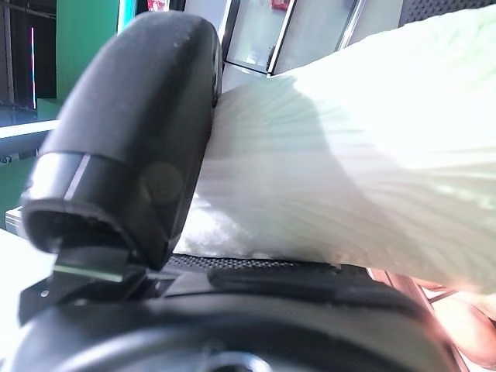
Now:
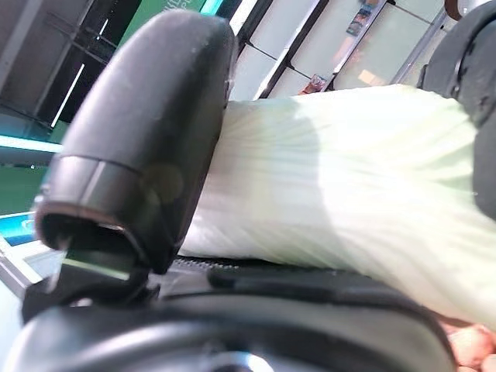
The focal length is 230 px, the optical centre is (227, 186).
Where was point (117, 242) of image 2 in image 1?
on the gripper
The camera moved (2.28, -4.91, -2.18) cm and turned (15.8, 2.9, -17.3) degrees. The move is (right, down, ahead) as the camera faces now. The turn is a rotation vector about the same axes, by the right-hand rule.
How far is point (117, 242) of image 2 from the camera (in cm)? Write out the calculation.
Same point in image 1: it moves with the camera, so can't triangulate
Depth ≈ 5.7 cm
